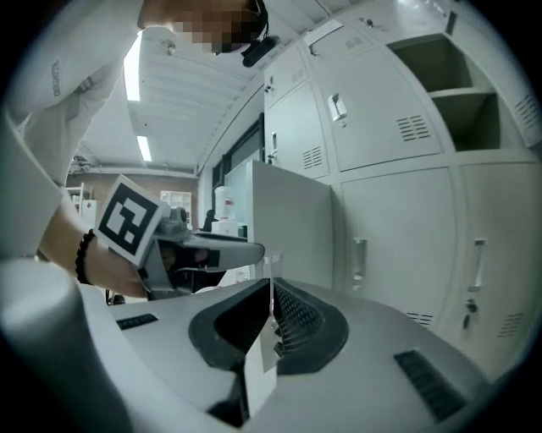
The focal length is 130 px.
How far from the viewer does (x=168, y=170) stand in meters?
3.44

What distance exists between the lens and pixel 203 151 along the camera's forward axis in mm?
3201

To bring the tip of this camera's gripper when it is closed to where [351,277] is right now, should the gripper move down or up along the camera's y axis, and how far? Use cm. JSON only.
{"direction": "down", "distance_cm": 11.4}

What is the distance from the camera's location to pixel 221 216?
5.424ft

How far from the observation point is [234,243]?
5.51 inches

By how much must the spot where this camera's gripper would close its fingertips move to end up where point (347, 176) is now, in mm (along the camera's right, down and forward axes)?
(205, -156, 192)

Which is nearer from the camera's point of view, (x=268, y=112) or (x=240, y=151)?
(x=268, y=112)

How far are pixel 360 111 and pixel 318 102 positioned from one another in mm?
164

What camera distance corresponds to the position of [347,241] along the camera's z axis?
0.30 metres

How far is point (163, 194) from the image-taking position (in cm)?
339.8

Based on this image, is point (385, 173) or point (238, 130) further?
point (238, 130)

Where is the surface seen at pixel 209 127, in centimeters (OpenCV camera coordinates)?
(-133.4, -190.5, 227.1)

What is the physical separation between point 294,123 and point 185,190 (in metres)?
4.64

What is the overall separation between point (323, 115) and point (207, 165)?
4092mm

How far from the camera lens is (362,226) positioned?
0.902ft

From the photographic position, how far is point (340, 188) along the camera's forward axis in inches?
12.38

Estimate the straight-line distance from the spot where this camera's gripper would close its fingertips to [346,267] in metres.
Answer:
0.30

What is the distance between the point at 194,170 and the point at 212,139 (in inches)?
77.35

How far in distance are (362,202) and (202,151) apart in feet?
13.31

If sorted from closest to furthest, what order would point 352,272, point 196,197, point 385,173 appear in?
point 385,173
point 352,272
point 196,197

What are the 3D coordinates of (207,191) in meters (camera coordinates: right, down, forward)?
(-1.980, -0.741, 3.646)

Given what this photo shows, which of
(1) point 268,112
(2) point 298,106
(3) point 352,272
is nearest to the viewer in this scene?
(3) point 352,272

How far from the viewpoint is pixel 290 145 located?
1.457ft

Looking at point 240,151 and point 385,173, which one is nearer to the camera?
point 385,173

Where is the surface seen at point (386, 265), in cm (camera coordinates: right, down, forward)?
(26.5, 11.5, 22.5)

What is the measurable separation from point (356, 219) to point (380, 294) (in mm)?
201

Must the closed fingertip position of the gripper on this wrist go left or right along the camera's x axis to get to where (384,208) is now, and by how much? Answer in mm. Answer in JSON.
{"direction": "right", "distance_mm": 262}
